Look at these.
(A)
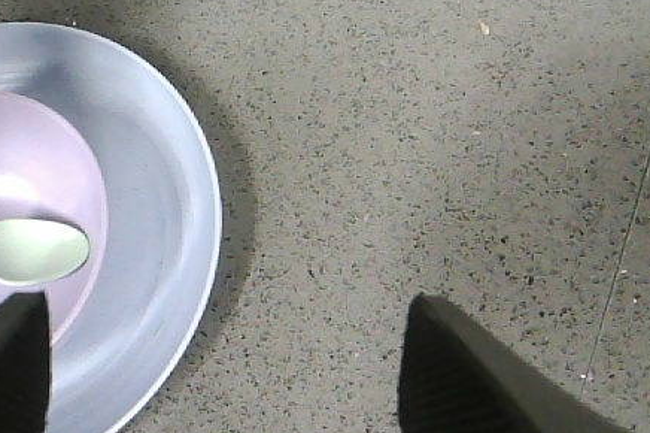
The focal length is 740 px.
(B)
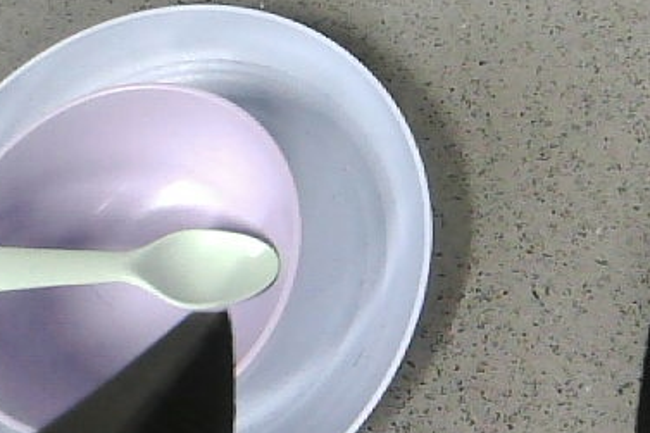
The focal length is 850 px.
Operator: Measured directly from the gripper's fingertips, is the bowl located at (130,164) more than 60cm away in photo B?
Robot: No
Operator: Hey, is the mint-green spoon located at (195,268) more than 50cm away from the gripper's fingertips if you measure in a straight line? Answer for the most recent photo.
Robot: No
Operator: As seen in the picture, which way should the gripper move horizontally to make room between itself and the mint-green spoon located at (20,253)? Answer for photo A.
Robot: right
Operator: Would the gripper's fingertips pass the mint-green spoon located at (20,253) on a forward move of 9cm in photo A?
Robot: No
